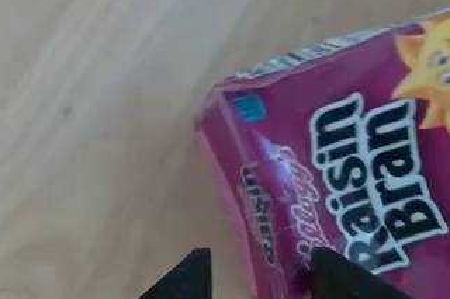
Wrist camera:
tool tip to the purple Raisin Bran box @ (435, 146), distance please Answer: My estimate: 5.3 cm.
